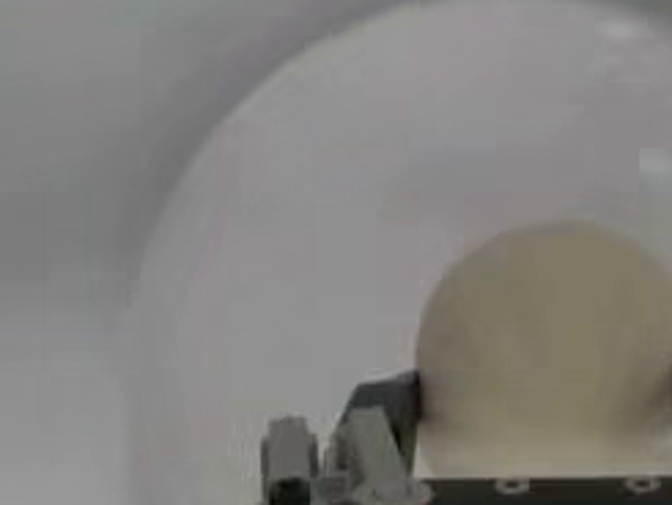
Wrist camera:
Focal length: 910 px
Measured from the camera, the plate at pixel column 261, row 218 is 352 mm away.
Measured from the camera, the spot at column 506, row 111 is 351 mm away.
Measured from the camera, the spot at column 45, row 86 is 358 mm away.
Measured from the camera, the spot at column 432, row 111 is 348 mm away.
Measured from the camera, the spot at column 437, row 144 is 353 mm away.
